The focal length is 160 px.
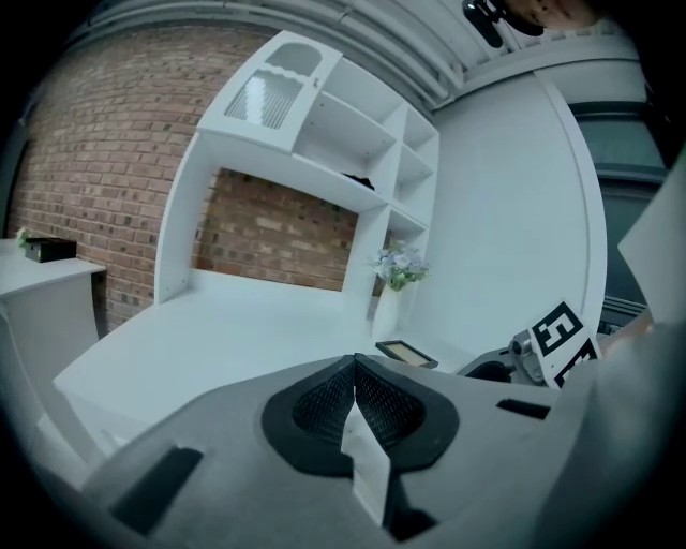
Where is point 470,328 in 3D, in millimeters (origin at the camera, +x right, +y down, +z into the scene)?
(667, 292, 734)

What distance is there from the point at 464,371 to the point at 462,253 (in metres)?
0.881

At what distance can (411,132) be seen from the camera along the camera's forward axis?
76.1cm

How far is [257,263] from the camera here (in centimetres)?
68.1

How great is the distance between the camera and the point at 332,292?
2.616 ft

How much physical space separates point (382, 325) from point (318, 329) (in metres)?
0.200

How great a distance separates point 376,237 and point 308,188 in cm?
35.4

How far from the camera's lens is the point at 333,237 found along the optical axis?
0.839 meters

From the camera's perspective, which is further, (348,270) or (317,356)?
(348,270)

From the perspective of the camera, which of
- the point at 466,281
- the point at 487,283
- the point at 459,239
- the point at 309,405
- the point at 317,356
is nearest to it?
the point at 309,405

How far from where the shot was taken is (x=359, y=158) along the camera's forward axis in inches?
29.85

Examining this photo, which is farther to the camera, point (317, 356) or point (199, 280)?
point (199, 280)

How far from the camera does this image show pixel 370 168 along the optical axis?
740 mm

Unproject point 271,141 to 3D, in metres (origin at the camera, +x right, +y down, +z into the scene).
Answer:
(-0.212, -0.378, 0.355)

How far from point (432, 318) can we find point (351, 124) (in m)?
1.138

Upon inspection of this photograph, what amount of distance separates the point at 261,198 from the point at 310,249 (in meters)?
0.332

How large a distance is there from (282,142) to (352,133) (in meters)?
0.411

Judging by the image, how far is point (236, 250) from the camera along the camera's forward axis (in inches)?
24.70

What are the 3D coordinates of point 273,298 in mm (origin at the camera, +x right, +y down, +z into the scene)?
(-319, 103, 665)

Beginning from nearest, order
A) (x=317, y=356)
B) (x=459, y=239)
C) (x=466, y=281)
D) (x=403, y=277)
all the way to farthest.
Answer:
(x=317, y=356)
(x=403, y=277)
(x=466, y=281)
(x=459, y=239)

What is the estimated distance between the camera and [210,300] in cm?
45.8

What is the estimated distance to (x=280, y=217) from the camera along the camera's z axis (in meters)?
0.696
